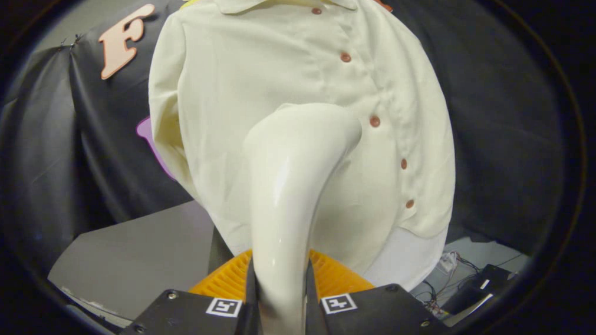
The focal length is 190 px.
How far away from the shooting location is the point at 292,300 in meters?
0.091

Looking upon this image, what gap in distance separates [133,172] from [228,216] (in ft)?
1.708

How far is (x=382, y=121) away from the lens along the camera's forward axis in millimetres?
222

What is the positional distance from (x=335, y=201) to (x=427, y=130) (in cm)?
19.6

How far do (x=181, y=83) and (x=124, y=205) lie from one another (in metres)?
0.574

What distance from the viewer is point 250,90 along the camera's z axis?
0.593 ft

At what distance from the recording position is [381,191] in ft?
0.770

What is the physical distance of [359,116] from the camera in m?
0.214

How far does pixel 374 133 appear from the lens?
221 millimetres

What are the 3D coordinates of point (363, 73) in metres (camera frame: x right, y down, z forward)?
(0.085, -0.135, 0.206)

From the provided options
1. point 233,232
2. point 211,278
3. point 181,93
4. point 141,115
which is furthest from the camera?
point 141,115

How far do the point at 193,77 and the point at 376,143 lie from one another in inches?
9.01

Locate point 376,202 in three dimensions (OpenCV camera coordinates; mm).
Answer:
(104, 51, 235)

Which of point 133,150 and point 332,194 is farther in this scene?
point 133,150

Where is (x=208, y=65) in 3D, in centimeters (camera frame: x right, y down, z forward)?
(-9.3, -12.8, 16.5)

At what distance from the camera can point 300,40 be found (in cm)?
18.1

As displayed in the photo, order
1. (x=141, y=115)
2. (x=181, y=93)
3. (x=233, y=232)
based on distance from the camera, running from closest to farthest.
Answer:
1. (x=181, y=93)
2. (x=233, y=232)
3. (x=141, y=115)

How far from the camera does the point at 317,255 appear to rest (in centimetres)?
12.3

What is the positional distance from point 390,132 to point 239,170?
0.631 feet

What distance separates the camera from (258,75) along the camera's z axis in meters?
0.179

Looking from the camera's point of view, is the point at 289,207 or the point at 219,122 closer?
the point at 289,207

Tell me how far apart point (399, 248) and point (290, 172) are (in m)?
0.287

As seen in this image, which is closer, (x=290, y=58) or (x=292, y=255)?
(x=292, y=255)
